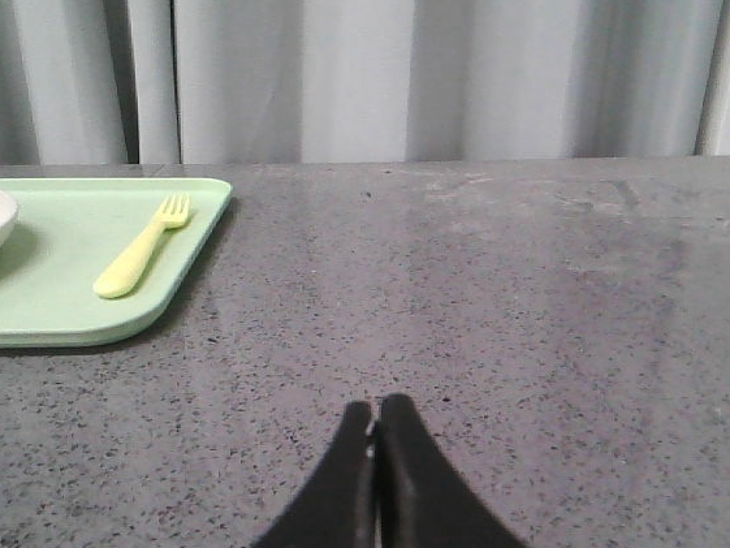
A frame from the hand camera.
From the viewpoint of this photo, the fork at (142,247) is 41.5 cm away.
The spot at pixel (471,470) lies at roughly 23.8 cm from the camera.
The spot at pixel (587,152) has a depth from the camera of 68.2 cm.
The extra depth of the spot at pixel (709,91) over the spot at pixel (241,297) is 27.6 cm.
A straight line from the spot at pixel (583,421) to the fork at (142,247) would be 28.8 cm long.
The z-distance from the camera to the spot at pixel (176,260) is 41.5 cm.
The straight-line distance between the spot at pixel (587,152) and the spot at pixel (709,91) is 13.0 cm.
